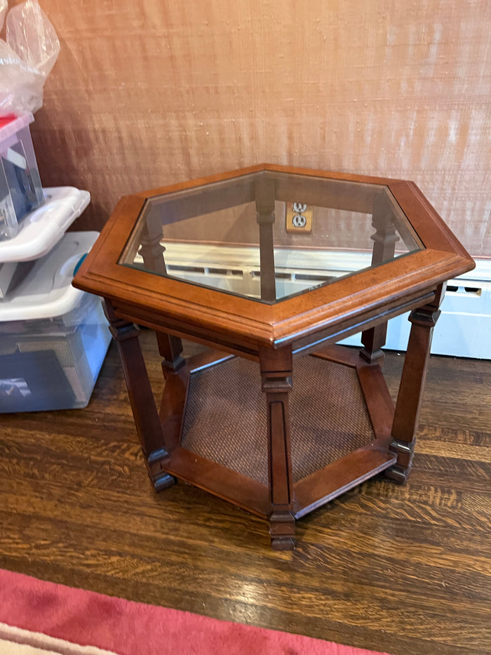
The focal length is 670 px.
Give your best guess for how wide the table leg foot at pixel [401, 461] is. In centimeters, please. 5.2
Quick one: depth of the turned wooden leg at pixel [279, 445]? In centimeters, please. 111.6
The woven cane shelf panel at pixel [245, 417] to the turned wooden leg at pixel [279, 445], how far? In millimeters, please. 308
